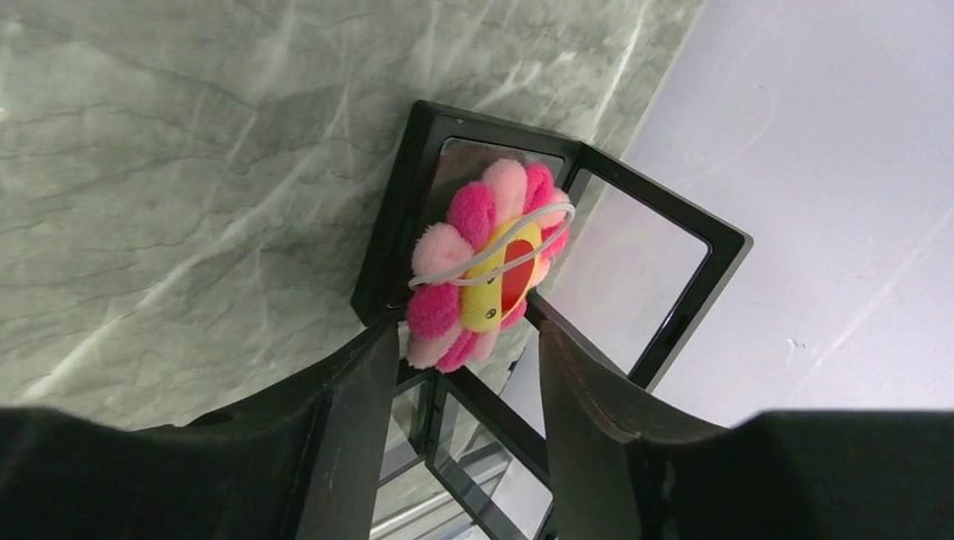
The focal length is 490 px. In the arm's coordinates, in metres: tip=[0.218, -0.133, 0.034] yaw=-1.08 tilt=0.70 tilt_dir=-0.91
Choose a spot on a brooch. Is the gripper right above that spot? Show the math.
Brooch: pixel (486, 276)
Going straight down, the gripper lands at: (464, 326)
Offset right in the picture ≈ 0.009 m
Offset up in the picture ≈ 0.015 m
Picture right, in the arm's axes = (cos(yaw), sin(yaw)) = (cos(-1.08), sin(-1.08)) = (0.471, -0.882)
Picture up, in the arm's axes = (-sin(yaw), cos(yaw)) = (0.882, 0.471)
Move = offset right × picture right + offset up × picture up = 0.009 × (0.471, -0.882) + 0.015 × (0.882, 0.471) = (0.017, -0.001) m
New position = tip + move = (0.218, -0.133) + (0.017, -0.001) = (0.235, -0.134) m
Distance to move = √(0.017² + (-0.001)²) = 0.017 m
Lined up (within 0.02 m)? 0.017 < 0.02, so yes
